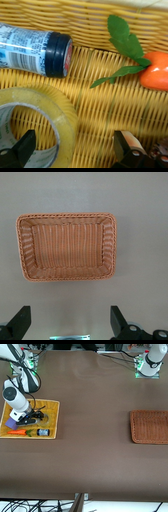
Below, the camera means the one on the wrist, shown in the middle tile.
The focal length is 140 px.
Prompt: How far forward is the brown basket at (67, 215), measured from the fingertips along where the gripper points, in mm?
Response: About 304 millimetres

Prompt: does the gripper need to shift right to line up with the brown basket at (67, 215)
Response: No

